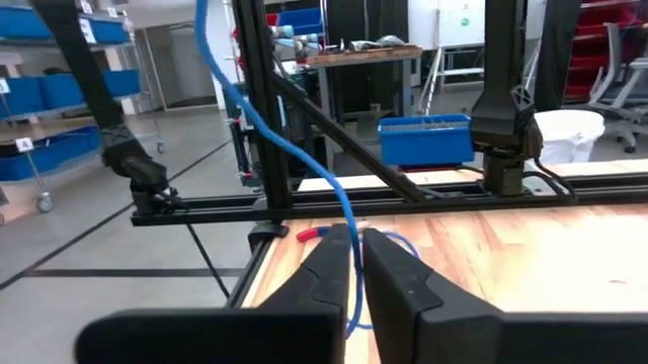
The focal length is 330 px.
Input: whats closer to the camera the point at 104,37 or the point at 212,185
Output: the point at 212,185
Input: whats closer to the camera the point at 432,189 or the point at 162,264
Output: the point at 432,189
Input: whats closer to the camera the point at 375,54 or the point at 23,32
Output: the point at 375,54
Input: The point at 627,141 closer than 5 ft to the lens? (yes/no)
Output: no
